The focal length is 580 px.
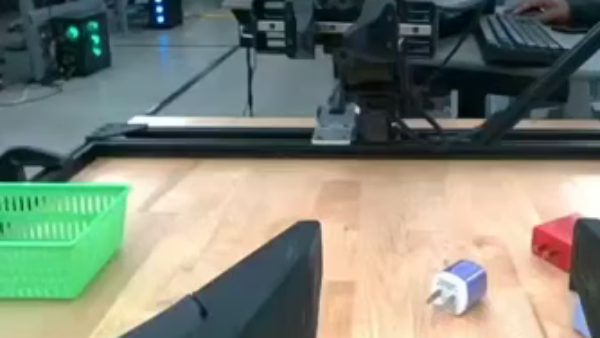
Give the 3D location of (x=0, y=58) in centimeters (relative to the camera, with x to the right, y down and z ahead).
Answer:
(-219.7, -83.3, 467.0)

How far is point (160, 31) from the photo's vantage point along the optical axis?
5.664m

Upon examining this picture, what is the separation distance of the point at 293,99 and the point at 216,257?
302.6cm

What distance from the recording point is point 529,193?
63.5 cm

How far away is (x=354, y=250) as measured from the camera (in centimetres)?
54.3

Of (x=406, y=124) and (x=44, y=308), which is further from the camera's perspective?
(x=406, y=124)

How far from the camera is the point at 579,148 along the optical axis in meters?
0.715

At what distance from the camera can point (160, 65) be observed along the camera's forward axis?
16.431 ft

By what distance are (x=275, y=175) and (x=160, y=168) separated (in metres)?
0.150

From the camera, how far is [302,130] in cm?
83.4

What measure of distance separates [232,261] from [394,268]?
145mm

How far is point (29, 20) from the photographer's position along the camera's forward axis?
4490 millimetres

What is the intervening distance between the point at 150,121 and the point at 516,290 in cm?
60.9

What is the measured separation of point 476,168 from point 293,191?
232 mm

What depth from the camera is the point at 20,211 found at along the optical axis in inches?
22.66

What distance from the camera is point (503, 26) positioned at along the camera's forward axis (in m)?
1.104

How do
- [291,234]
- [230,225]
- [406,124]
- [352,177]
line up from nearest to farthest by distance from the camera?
[291,234]
[230,225]
[352,177]
[406,124]

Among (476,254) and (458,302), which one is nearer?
(458,302)

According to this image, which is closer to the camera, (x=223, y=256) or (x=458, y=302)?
(x=458, y=302)

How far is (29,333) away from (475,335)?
32.7 cm

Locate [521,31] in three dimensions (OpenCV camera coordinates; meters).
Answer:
(0.419, -0.260, 1.041)

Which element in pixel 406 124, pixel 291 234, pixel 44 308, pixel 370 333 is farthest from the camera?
pixel 406 124

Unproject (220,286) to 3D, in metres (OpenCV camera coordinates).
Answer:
(-0.010, 0.016, 0.081)
